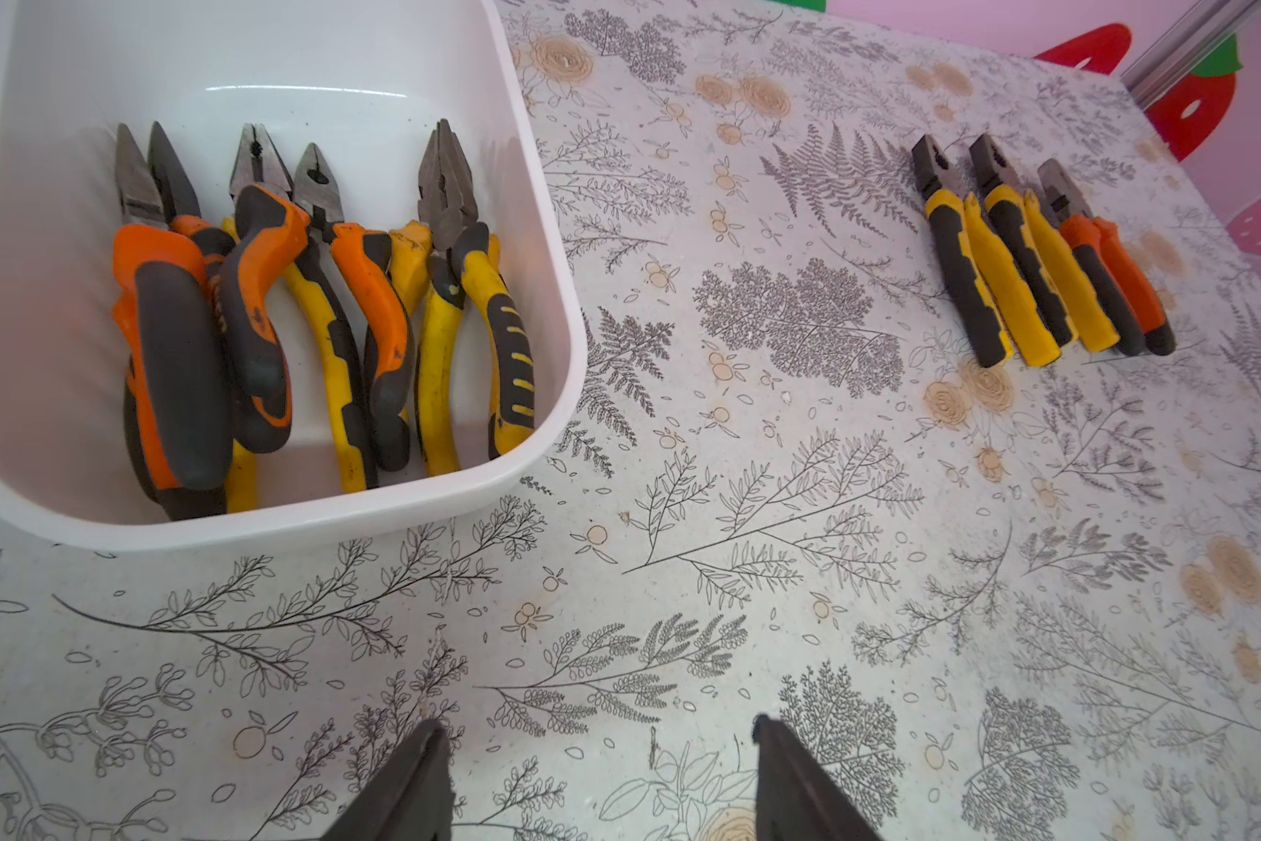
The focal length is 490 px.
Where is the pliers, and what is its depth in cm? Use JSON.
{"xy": [1135, 310], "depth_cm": 33.2}
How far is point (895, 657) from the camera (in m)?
0.22
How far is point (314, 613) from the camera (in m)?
0.17
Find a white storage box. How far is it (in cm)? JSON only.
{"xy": [347, 71], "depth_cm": 22.3}
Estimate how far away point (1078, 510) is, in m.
0.27
